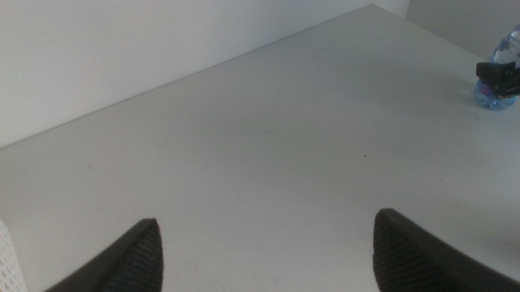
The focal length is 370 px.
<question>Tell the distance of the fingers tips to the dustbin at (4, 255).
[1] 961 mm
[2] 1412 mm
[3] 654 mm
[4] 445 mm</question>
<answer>[4] 445 mm</answer>
